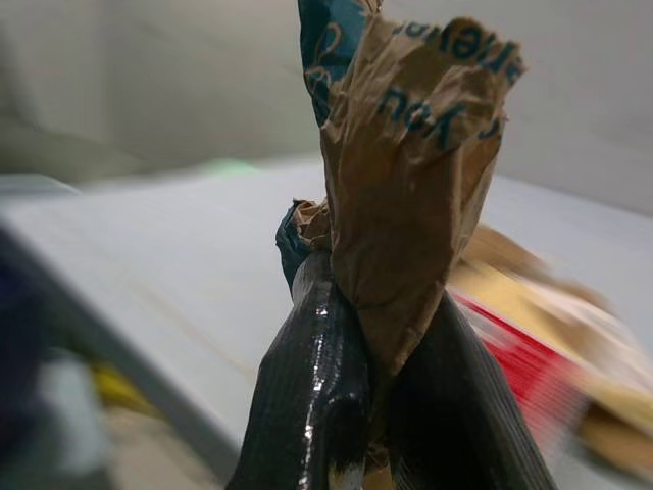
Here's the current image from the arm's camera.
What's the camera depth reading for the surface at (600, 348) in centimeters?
24.0 cm

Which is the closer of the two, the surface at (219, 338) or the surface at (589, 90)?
the surface at (219, 338)

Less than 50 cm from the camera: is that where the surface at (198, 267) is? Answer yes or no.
yes

